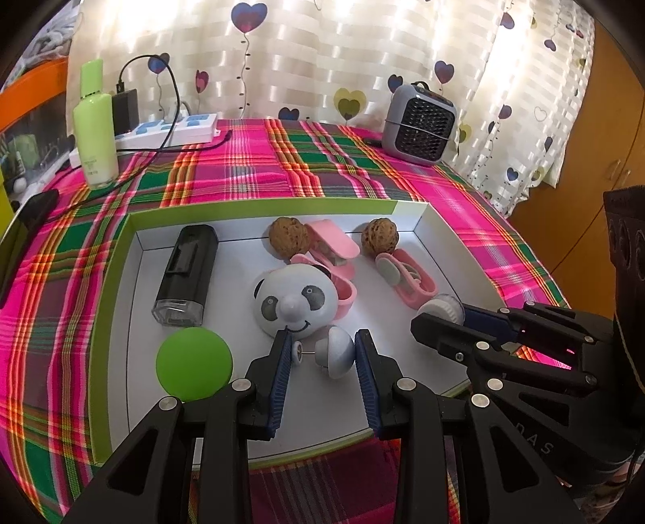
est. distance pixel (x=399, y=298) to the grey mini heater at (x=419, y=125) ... 30.6 centimeters
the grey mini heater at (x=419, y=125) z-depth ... 31.7 centimeters
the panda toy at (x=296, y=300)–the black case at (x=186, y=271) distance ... 6.2 centimeters
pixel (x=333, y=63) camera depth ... 36.1 centimeters
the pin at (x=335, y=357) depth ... 10.8 centimeters
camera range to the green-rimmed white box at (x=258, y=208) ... 15.8 centimeters
